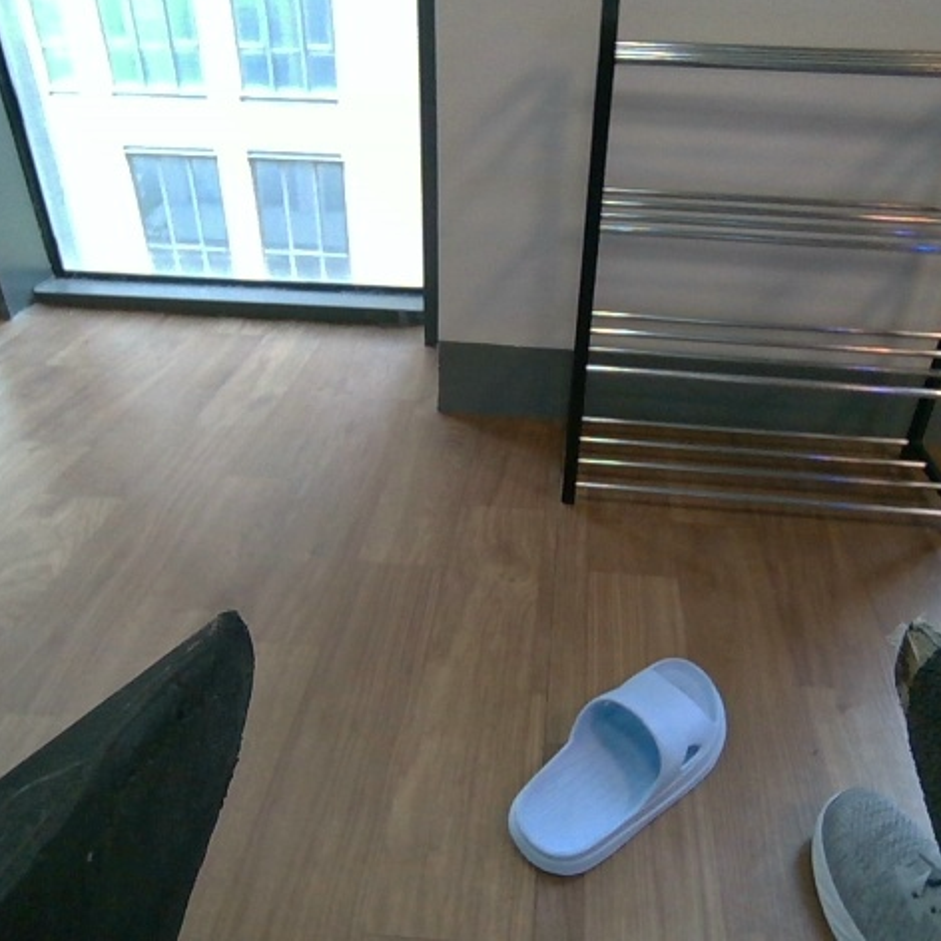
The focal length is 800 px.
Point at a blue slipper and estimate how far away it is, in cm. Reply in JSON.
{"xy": [644, 742], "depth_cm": 66.4}
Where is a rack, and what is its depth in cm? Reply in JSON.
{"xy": [876, 473], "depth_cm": 104.2}
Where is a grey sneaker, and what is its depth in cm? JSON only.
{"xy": [884, 890], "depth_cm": 55.4}
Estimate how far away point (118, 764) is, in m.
0.073
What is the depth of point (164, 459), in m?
1.084
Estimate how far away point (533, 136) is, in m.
0.968
